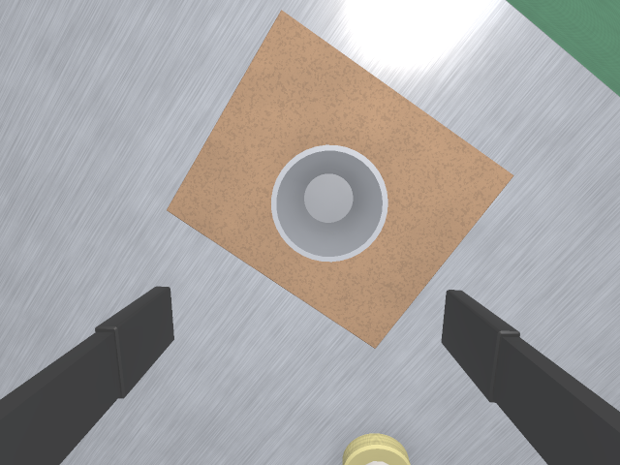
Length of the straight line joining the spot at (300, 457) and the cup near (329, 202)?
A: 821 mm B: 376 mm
B
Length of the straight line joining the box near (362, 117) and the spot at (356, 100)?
14 mm.
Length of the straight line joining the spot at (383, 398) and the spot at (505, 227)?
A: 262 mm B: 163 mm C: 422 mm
A
